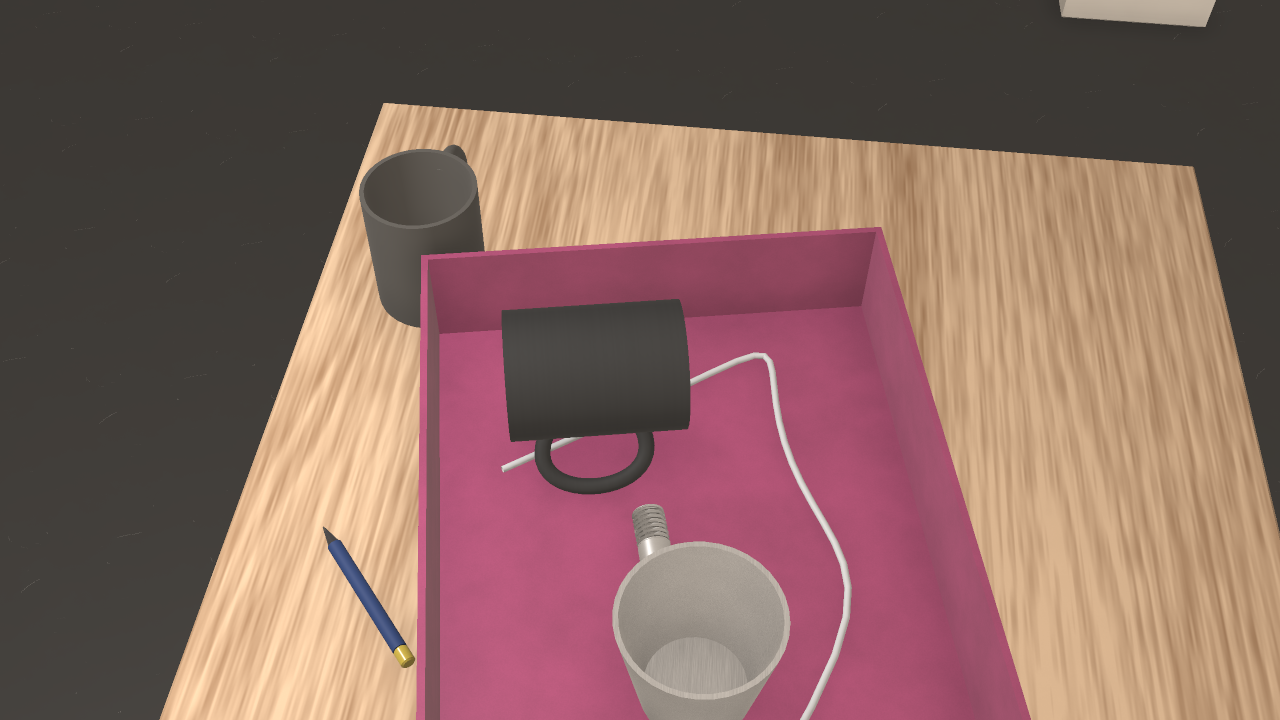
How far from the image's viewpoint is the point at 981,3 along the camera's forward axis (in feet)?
7.18

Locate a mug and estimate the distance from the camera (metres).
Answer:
[415, 202], 0.928 metres

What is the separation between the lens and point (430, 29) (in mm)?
2128

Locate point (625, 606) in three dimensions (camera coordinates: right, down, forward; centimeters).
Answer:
(-0.8, 12.9, 70.2)

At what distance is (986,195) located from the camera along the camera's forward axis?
1012 millimetres

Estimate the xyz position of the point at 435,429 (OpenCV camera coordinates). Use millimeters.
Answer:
(-126, 43, 829)

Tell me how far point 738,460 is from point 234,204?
1.23 metres

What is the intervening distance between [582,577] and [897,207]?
393 millimetres

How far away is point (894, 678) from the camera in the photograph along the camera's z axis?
29.57 inches

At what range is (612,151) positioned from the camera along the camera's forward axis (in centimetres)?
104.0

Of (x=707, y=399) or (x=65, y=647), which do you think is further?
(x=65, y=647)

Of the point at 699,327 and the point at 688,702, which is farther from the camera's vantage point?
the point at 699,327

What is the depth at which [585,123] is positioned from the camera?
41.77 inches

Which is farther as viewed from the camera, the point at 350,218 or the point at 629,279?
the point at 350,218

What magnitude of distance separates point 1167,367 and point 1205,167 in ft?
3.82

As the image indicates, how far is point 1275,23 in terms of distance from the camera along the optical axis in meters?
2.16

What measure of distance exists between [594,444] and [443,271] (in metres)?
0.15

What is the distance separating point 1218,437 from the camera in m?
0.87
